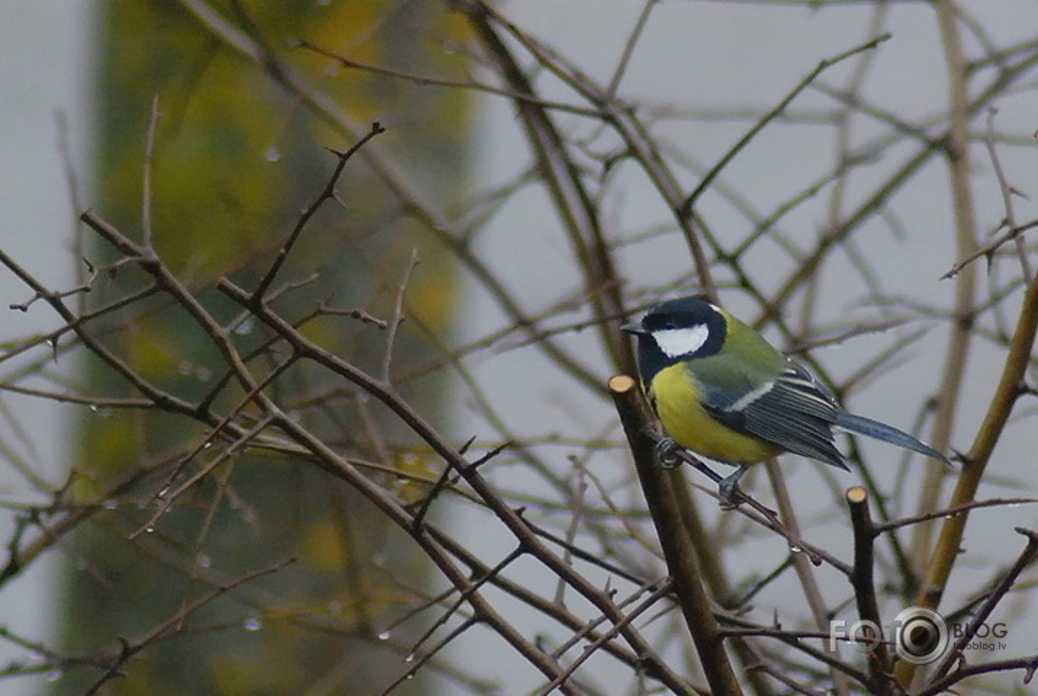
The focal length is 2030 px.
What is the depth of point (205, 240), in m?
0.991
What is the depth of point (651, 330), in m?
0.760
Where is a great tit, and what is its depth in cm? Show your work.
Position in the image: (739, 393)
Edges: (623, 329), (948, 462)
Size in pixels = √((948 − 623)² + (462 − 329)²) = 351 px
Physical size ≈ 13.2 cm
Distance from the camera = focal length × physical size ÷ size in pixels = 2030 × 13.2 ÷ 351 = 76.3 cm
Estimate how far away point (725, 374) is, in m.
0.774
